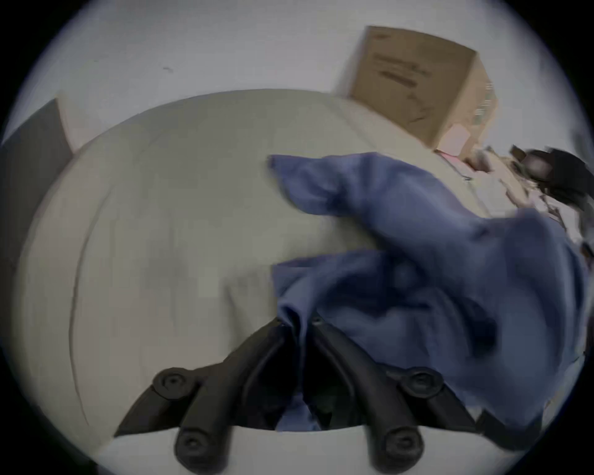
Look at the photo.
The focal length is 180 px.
range delta the spot at pixel (243, 161) minus the spot at pixel (312, 209) - 0.05 m
distance the spot at pixel (243, 161) to the spot at pixel (163, 243) - 0.15 m
camera-to-spot at pixel (208, 269) distance - 0.13 m
the spot at pixel (163, 243) depth estimate - 0.14 m
